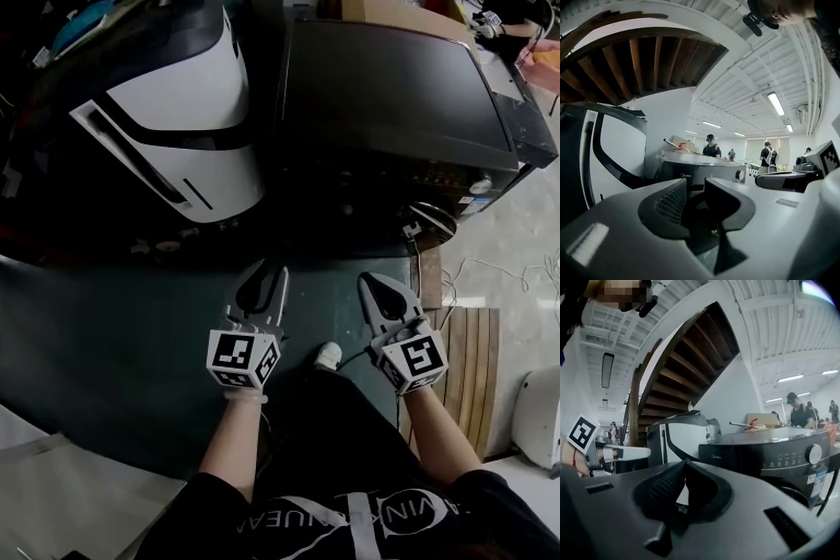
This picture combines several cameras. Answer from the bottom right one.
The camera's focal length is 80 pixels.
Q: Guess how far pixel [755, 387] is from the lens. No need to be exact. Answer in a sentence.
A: From the lens, pixel [755, 387] is about 1.67m away.
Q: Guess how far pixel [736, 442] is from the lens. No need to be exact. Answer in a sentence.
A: From the lens, pixel [736, 442] is about 0.33m away.
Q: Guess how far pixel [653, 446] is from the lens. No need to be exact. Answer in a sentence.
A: From the lens, pixel [653, 446] is about 0.74m away.
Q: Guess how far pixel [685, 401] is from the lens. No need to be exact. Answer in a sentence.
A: From the lens, pixel [685, 401] is about 1.89m away.
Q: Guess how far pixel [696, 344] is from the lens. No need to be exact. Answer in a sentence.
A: From the lens, pixel [696, 344] is about 1.09m away.
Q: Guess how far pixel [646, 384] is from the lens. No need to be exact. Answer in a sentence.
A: From the lens, pixel [646, 384] is about 1.11m away.
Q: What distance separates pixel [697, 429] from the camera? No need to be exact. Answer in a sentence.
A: Along the camera's viewing axis, pixel [697, 429] is 0.70m out.
